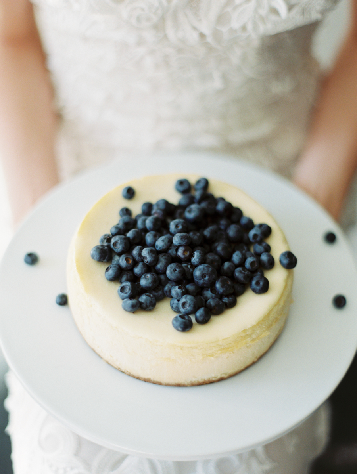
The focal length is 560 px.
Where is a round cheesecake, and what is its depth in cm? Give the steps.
Position in the image: (154, 328)
Edge pixels: (69, 261), (274, 339)
Size in pixels = sqrt((274 - 69)**2 + (339 - 261)**2) = 219 px
Real size ~ 18.3 cm
Distance from the camera = focal length * real size / size in pixels = 560 * 18.3 / 219 = 46.8 cm
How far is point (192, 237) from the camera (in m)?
0.484
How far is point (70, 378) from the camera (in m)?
0.458
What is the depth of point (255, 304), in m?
0.474
